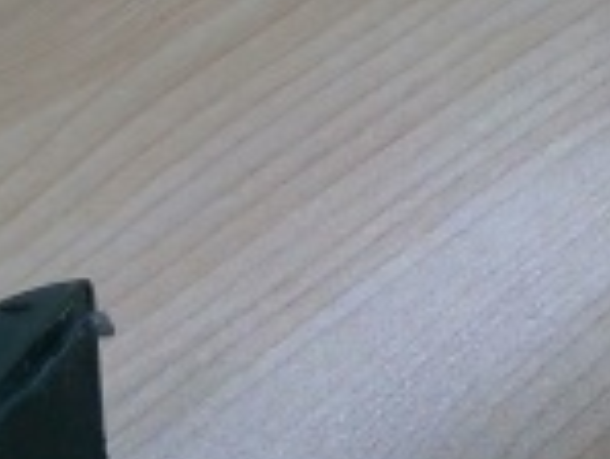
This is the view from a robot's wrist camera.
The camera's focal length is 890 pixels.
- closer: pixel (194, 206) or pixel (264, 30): pixel (194, 206)
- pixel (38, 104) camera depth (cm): 18.4
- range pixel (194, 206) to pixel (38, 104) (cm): 4.5
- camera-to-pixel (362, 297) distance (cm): 14.7
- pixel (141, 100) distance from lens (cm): 18.2
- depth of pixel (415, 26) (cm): 19.0
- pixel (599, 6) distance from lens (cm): 18.9
